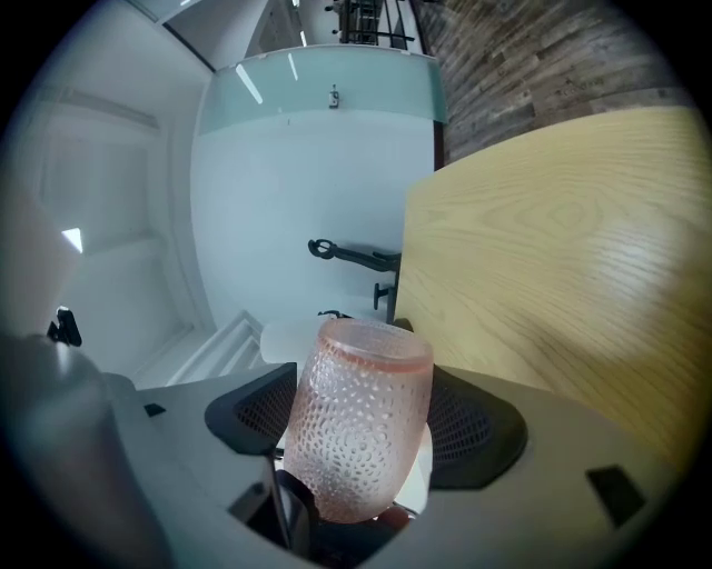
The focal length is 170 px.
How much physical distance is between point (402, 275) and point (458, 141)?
1402mm

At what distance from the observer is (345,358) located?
0.068m

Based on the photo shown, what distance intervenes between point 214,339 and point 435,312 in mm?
1682

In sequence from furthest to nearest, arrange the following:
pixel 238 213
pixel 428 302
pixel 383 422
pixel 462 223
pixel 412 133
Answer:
pixel 238 213
pixel 412 133
pixel 428 302
pixel 462 223
pixel 383 422

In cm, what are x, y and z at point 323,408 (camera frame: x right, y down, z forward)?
(-1.5, 5.5, 6.3)

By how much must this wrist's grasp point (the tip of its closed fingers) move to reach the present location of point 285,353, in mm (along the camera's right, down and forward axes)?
(-167, 116, 263)

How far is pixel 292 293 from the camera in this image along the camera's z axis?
63.11 inches

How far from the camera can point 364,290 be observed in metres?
1.622

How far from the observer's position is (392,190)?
1317 millimetres

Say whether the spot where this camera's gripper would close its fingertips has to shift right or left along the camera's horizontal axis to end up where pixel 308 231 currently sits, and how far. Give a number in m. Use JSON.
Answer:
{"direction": "left", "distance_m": 0.420}

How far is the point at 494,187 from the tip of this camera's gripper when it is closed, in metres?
0.240

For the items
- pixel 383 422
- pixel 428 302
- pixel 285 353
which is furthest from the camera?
pixel 285 353

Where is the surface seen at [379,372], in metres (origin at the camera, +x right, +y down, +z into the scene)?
(0.009, 0.037, 0.065)

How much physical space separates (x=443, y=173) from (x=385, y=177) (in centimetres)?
125.2

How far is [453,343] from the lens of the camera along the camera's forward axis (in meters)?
0.240

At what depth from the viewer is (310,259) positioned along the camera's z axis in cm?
149.3

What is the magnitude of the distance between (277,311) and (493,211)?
6.086 feet

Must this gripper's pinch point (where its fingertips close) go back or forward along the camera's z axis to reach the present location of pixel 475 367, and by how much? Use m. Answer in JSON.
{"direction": "forward", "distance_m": 0.077}

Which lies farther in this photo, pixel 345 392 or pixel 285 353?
pixel 285 353

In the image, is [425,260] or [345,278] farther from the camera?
[345,278]

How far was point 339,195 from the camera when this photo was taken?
131.4 cm

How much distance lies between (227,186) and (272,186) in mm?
471

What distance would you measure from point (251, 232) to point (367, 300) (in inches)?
50.71

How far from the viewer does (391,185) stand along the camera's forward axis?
130.0 centimetres

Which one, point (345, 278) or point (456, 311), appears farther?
point (345, 278)

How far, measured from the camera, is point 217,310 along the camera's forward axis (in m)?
1.647

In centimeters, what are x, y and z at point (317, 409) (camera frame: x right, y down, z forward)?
(-1.8, 5.6, 6.4)
